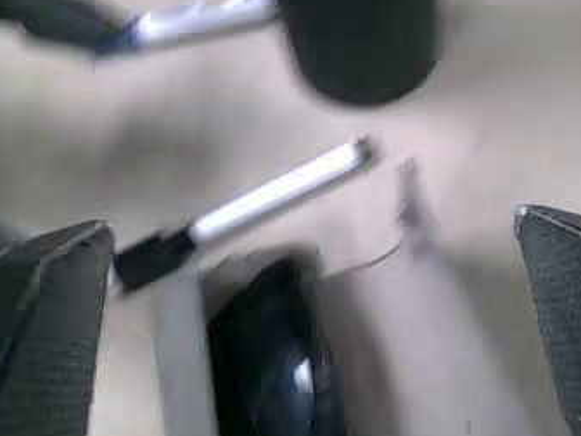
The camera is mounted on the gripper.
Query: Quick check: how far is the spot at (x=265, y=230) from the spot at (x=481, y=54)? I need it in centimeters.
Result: 11.3
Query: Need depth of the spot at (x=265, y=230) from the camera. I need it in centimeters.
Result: 25.3
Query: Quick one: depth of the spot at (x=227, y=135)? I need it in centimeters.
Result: 28.0
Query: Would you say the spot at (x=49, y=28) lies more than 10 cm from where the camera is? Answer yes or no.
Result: yes
